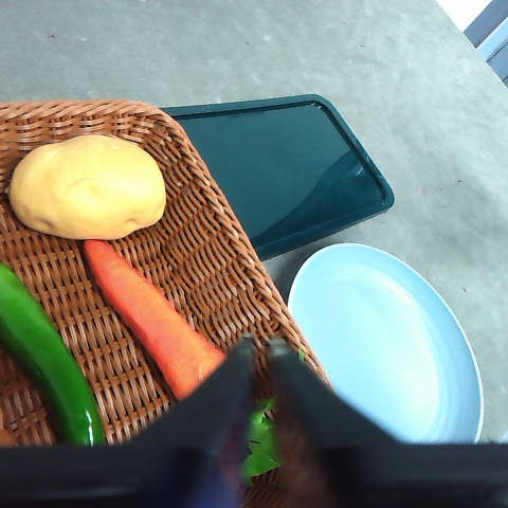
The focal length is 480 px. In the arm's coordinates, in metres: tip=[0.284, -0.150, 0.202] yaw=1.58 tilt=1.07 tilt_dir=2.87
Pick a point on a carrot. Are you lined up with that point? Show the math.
Carrot: at (155, 312)
Spot straight below the gripper: (111, 486)
Gap right in the image ~ 0.000 m
Gap up in the image ~ 0.088 m
Image right, in the arm's axes = (cos(yaw), sin(yaw)) = (cos(1.58), sin(1.58)) = (-0.009, 1.000)
Image up, in the arm's axes = (-sin(yaw), cos(yaw)) = (-1.000, -0.009)
Move = gap right * image right + gap up * image up = 0.000 * (-0.009, 1.000) + 0.088 * (-1.000, -0.009) = (-0.088, -0.001) m
Goal = tip + move = (0.284, -0.150) + (-0.088, -0.001) = (0.196, -0.151) m
Distance to move = sqrt((-0.088)**2 + (-0.001)**2) = 0.088 m
Lined up (within 0.02 m)? 0.088 >= 0.02, so no
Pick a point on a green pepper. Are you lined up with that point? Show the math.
Green pepper: at (22, 327)
Spot straight below the gripper: (111, 486)
Gap right in the image ~ -0.066 m
Gap up in the image ~ 0.063 m
Image right, in the arm's axes = (cos(yaw), sin(yaw)) = (cos(1.58), sin(1.58)) = (-0.009, 1.000)
Image up, in the arm's axes = (-sin(yaw), cos(yaw)) = (-1.000, -0.009)
Move = gap right * image right + gap up * image up = -0.066 * (-0.009, 1.000) + 0.063 * (-1.000, -0.009) = (-0.062, -0.067) m
Goal = tip + move = (0.284, -0.150) + (-0.062, -0.067) = (0.222, -0.217) m
Distance to move = sqrt((-0.062)**2 + (-0.067)**2) = 0.091 m
Lined up (within 0.02 m)? 0.091 >= 0.02, so no
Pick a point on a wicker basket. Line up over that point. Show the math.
Wicker basket: at (203, 239)
Spot straight below the gripper: (111, 486)
Gap right in the image ~ 0.026 m
Gap up in the image ~ 0.153 m
Image right, in the arm's axes = (cos(yaw), sin(yaw)) = (cos(1.58), sin(1.58)) = (-0.009, 1.000)
Image up, in the arm's axes = (-sin(yaw), cos(yaw)) = (-1.000, -0.009)
Move = gap right * image right + gap up * image up = 0.026 * (-0.009, 1.000) + 0.153 * (-1.000, -0.009) = (-0.153, 0.025) m
Goal = tip + move = (0.284, -0.150) + (-0.153, 0.025) = (0.131, -0.125) m
Distance to move = sqrt((-0.153)**2 + 0.025**2) = 0.155 m
Lined up already (within 0.02 m)? 0.155 >= 0.02, so no
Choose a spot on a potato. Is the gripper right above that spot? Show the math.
Potato: at (86, 186)
Spot straight below the gripper: (111, 486)
Gap right in the image ~ -0.056 m
Gap up in the image ~ 0.142 m
Image right, in the arm's axes = (cos(yaw), sin(yaw)) = (cos(1.58), sin(1.58)) = (-0.009, 1.000)
Image up, in the arm's axes = (-sin(yaw), cos(yaw)) = (-1.000, -0.009)
Move = gap right * image right + gap up * image up = -0.056 * (-0.009, 1.000) + 0.142 * (-1.000, -0.009) = (-0.141, -0.057) m
Goal = tip + move = (0.284, -0.150) + (-0.141, -0.057) = (0.143, -0.207) m
Distance to move = sqrt((-0.141)**2 + (-0.057)**2) = 0.152 m
Lined up (within 0.02 m)? 0.152 >= 0.02, so no
